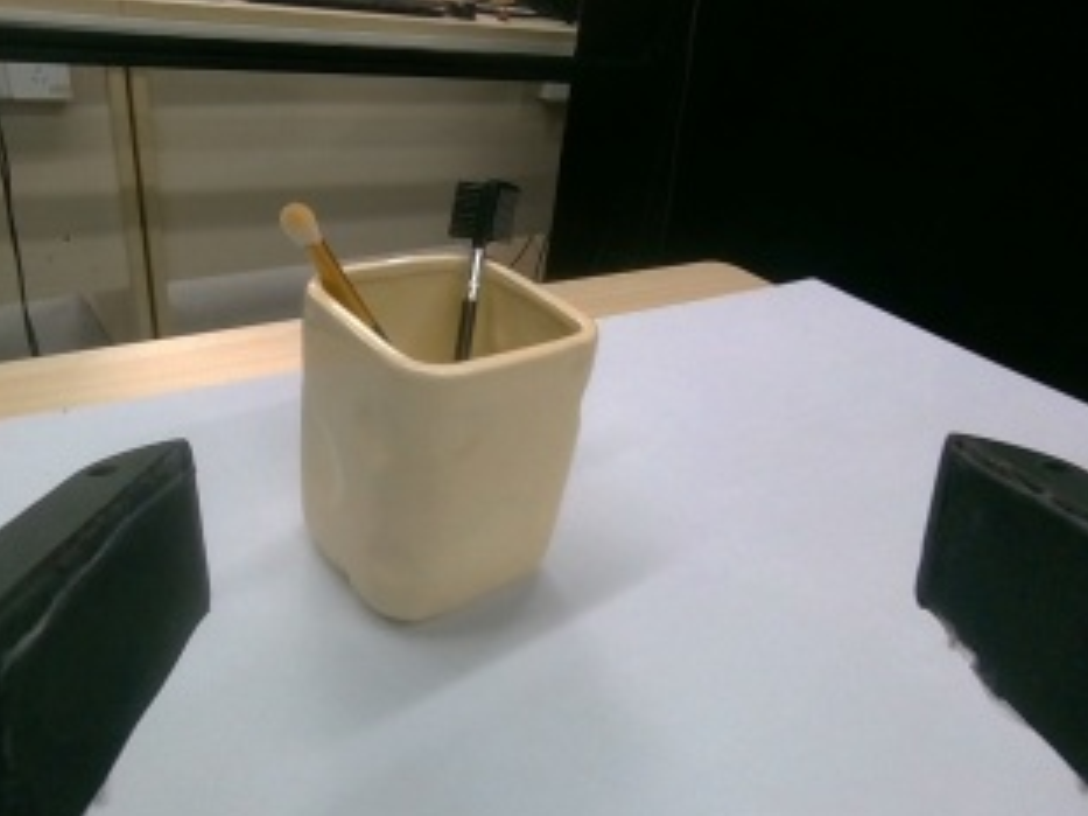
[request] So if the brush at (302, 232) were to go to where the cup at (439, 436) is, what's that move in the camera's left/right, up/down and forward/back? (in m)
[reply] 0.046 meters right, 0.066 meters down, 0.020 meters back
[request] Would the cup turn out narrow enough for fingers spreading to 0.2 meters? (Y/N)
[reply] Y
